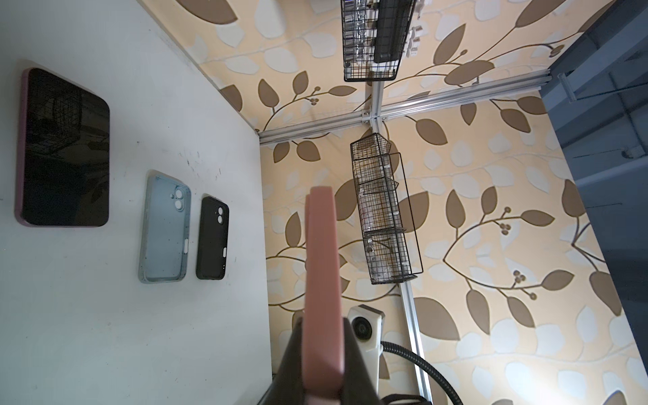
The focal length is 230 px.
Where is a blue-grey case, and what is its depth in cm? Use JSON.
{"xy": [165, 232], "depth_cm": 34.7}
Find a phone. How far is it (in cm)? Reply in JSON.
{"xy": [64, 137], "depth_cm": 23.6}
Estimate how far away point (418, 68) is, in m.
0.63
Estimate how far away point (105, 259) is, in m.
0.27
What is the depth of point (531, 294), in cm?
61.7
